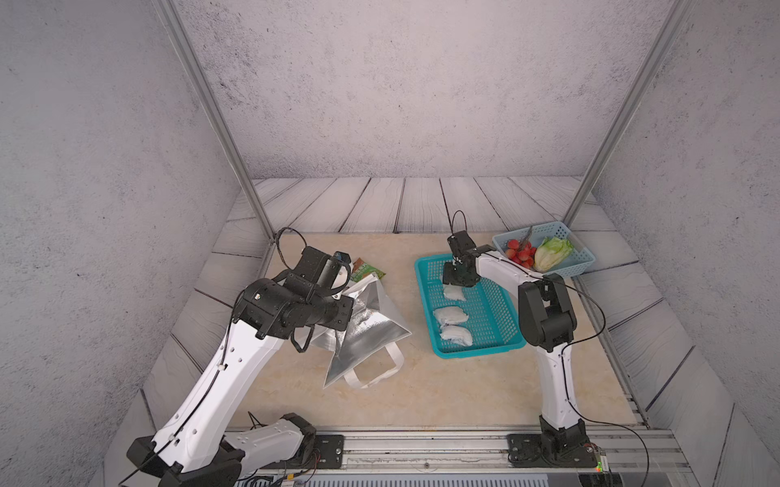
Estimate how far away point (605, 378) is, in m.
0.87
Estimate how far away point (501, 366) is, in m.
0.89
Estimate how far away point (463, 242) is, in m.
0.86
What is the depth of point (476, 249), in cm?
80.1
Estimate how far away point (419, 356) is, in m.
0.91
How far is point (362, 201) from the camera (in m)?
1.16
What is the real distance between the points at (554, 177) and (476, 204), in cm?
28.0
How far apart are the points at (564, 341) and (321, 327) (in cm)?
47.9
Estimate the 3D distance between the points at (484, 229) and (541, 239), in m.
0.22
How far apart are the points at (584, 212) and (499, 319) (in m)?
0.56
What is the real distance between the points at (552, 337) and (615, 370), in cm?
49.3
